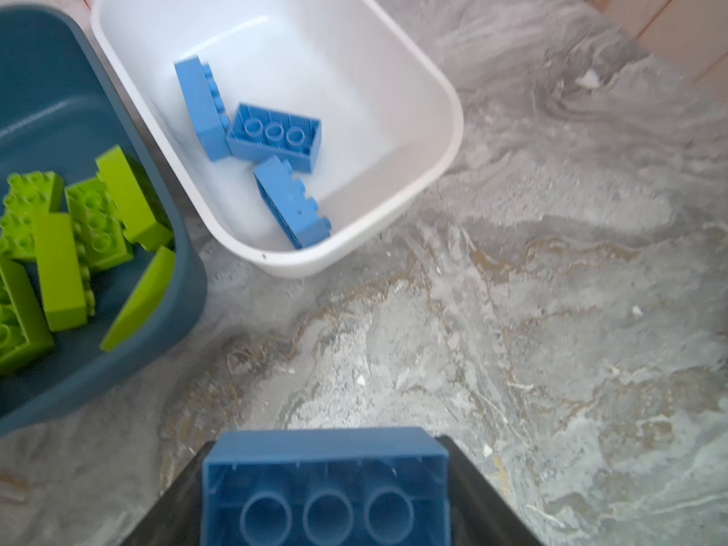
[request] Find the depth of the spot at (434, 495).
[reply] Its depth is about 0.083 m.
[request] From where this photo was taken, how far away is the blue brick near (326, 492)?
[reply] It's roughly 0.077 m from the lens.
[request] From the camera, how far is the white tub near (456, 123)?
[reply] Maybe 0.181 m.
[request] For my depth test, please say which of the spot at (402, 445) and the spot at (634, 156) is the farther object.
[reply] The spot at (634, 156) is deeper.
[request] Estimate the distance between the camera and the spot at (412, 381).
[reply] The camera is 0.204 m from the spot at (412, 381).
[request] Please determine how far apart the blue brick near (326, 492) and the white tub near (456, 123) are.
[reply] ~0.178 m
